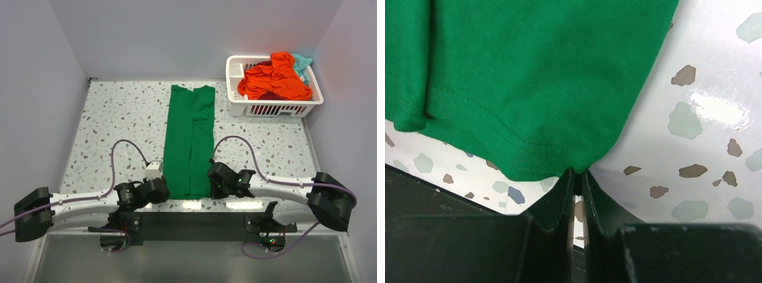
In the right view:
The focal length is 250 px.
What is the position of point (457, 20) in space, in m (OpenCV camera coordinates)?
(-0.059, -0.062, 0.128)

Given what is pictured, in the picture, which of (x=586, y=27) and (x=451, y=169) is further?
(x=451, y=169)

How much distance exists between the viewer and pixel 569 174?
13.2 centimetres

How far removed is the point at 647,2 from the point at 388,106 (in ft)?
0.558

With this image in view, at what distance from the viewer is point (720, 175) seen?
125mm

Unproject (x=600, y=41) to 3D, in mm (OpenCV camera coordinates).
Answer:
(12, -45, 110)

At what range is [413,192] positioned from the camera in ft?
0.680

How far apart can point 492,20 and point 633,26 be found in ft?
0.227

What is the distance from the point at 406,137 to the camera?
7.20 inches

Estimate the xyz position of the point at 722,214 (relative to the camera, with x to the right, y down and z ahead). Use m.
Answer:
(0.084, 0.041, 0.135)

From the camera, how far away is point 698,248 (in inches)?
1.21

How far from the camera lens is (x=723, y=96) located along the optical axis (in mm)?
109

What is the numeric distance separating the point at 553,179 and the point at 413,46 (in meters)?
0.109

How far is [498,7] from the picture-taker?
119mm

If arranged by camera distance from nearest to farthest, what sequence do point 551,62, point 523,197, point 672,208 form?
point 551,62 → point 672,208 → point 523,197

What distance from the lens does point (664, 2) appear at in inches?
3.79

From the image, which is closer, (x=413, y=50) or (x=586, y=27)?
(x=586, y=27)

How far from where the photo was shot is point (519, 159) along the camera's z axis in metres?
0.143

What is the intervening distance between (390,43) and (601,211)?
0.510 feet

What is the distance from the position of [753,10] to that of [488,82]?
0.416ft

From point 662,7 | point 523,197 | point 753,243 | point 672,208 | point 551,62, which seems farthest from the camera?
point 523,197

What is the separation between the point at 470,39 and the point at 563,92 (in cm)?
5.7
